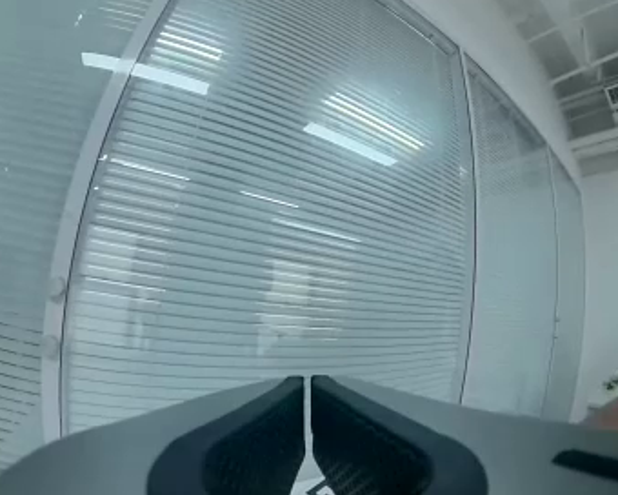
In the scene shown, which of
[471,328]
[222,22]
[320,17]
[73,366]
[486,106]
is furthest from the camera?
[486,106]

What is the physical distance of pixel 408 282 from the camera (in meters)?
0.71

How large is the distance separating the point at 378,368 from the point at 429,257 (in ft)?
1.13

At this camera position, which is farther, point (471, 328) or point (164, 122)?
point (471, 328)

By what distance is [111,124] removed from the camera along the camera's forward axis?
0.40 meters

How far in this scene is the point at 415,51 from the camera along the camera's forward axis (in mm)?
825

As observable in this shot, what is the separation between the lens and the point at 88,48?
14.18 inches

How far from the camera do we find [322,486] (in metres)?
0.48

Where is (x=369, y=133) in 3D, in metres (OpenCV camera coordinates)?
(0.160, -0.301, 0.685)

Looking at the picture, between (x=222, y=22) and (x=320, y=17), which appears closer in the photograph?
(x=222, y=22)

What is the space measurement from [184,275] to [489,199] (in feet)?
3.45

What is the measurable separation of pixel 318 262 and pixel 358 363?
266 mm

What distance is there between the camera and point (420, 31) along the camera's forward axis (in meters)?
0.87

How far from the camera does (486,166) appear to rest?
93.9cm

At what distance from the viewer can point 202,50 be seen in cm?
48.7

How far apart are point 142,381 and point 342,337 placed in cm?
41.8

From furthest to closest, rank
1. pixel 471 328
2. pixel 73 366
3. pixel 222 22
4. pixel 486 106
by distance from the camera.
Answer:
pixel 486 106 → pixel 471 328 → pixel 222 22 → pixel 73 366

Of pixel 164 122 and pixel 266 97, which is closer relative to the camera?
pixel 164 122

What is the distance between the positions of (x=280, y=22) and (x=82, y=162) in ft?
1.86

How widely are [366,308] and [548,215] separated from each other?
1450 millimetres

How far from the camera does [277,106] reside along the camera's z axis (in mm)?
566

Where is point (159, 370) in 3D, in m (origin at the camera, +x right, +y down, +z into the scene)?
(-0.266, 0.218, 0.428)

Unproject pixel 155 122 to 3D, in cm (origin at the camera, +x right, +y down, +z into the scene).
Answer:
(-28.4, -23.1, 44.4)
